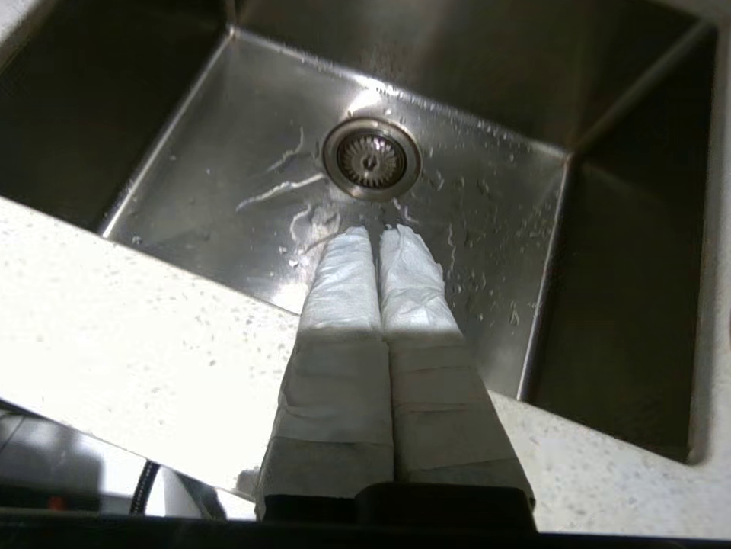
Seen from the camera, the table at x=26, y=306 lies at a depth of 9.8 in.
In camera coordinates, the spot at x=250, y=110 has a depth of 23.5 in.
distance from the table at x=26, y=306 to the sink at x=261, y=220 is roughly 12.3 in
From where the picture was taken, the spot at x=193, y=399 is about 9.7 in away.
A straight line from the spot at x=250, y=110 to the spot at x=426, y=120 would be 8.8 in long.
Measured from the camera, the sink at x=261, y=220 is 21.5 in away.
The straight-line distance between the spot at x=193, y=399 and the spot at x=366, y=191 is 15.0 in.
